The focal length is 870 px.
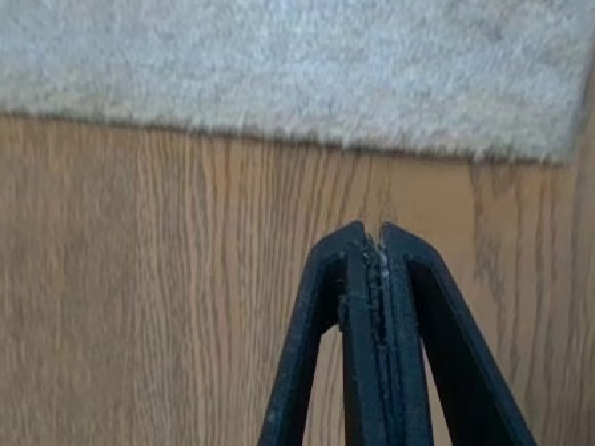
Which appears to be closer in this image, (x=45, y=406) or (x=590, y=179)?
(x=590, y=179)

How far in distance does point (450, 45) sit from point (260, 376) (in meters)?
0.218

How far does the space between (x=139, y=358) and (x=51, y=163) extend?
0.413 feet

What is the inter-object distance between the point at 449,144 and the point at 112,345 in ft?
0.753

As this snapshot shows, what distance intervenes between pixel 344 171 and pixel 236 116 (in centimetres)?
6.8

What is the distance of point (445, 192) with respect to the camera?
483mm

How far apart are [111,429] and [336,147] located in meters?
0.224

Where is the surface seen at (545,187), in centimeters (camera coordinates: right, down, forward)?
(13.7, -1.9, 47.9)

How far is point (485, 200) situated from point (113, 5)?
223 millimetres

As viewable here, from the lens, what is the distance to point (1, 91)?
466 millimetres

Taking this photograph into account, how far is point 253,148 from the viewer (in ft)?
1.572

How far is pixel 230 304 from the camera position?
50.3 centimetres

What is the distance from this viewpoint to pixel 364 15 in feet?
1.448

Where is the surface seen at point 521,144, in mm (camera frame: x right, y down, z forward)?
(117, -40, 457)

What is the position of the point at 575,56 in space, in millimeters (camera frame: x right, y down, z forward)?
(142, -84, 447)

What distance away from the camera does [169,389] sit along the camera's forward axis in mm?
520

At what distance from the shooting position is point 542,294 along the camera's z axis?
495 mm

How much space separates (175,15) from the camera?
1.479 feet

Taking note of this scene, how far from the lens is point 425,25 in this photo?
0.440m
